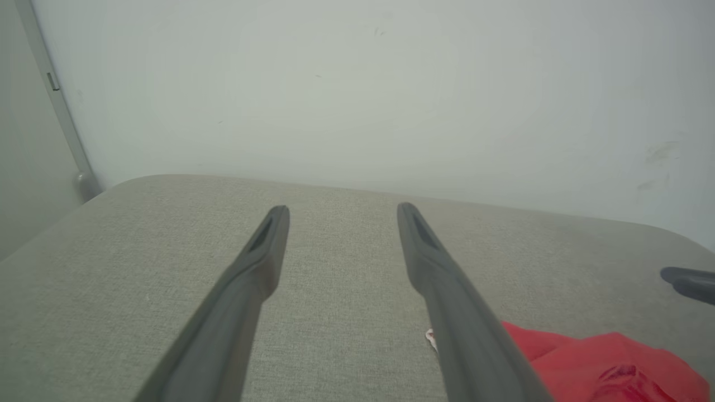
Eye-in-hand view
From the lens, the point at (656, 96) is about 57.0 centimeters away.
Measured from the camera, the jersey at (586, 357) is 18.1 centimeters away.
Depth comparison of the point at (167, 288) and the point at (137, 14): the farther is the point at (137, 14).
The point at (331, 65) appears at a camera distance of 54.2 centimeters.
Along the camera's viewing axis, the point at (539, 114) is 59.1 centimeters out.
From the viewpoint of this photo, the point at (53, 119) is 55.8 centimeters away.
